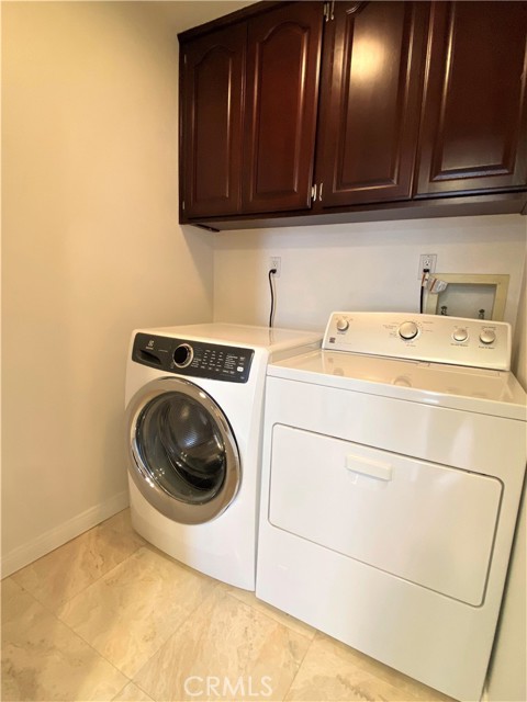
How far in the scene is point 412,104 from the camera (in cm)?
122

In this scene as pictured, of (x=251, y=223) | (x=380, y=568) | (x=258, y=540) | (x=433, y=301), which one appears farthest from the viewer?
(x=251, y=223)

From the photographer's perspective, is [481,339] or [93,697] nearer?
[93,697]

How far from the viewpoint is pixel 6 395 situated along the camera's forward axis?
4.15 feet

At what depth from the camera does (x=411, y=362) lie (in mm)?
1287

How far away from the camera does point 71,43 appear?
1.31 meters

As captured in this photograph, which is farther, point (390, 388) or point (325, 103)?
point (325, 103)

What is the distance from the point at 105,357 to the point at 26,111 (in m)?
0.98

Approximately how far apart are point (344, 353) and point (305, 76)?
1161mm

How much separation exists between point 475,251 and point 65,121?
1.77m

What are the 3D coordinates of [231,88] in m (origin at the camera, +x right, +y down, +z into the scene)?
(-0.15, -1.23, 1.58)

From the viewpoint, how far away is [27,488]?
1.37 metres

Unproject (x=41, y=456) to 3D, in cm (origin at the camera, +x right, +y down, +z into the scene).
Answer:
(-93, 44, 141)

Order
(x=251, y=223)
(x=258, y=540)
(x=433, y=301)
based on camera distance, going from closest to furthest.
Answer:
1. (x=258, y=540)
2. (x=433, y=301)
3. (x=251, y=223)

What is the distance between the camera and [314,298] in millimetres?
1860

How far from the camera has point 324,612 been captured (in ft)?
3.64

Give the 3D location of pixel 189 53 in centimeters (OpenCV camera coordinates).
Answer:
(-37, -150, 169)

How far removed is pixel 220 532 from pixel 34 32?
192cm

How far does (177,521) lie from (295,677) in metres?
0.62

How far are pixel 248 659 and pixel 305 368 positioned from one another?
943 millimetres

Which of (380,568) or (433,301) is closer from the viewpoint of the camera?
(380,568)

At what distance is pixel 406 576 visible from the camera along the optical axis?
96cm

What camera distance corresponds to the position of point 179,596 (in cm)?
128
